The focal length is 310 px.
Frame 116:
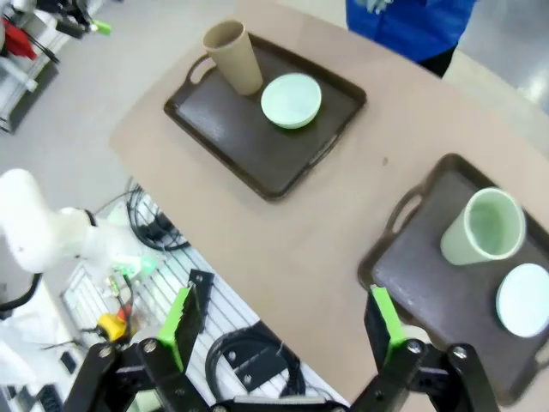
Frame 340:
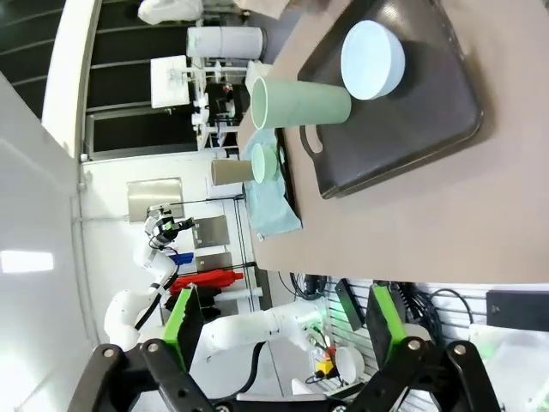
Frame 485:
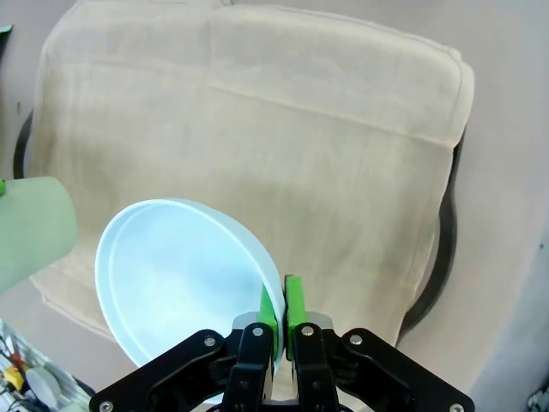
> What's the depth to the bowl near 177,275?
169 millimetres
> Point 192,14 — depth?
212 millimetres
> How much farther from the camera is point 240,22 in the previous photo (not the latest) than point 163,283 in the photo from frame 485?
3359 millimetres
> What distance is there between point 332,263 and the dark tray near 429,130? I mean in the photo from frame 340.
379 millimetres
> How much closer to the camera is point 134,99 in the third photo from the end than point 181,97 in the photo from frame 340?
903 millimetres
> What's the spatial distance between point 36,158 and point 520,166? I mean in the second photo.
3454 millimetres
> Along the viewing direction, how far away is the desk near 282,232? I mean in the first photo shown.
554 millimetres
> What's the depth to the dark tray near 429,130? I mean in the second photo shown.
363 millimetres
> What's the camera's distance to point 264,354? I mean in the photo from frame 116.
626 millimetres
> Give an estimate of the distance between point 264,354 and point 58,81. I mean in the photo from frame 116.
3311 millimetres
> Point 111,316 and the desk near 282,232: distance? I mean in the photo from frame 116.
513 millimetres
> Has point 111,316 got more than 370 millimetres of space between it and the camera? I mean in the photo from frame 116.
Yes
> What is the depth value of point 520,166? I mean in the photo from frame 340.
250 millimetres
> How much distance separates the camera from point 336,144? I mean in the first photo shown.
572 millimetres
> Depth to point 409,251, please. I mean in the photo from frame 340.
434 millimetres
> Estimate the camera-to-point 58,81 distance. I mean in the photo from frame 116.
2437 millimetres
